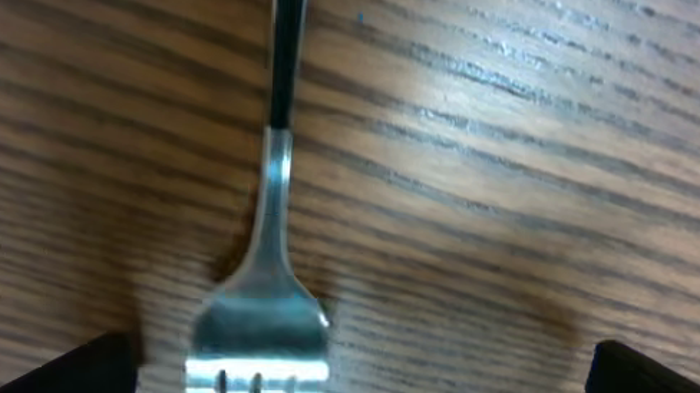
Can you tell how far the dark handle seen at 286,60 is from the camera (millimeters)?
83 mm
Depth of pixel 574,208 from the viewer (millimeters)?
91 mm
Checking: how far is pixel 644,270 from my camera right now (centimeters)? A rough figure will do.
10 cm
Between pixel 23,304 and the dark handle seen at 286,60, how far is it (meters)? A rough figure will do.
0.07 m
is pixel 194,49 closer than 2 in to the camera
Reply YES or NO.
NO
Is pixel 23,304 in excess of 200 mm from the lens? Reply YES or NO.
NO
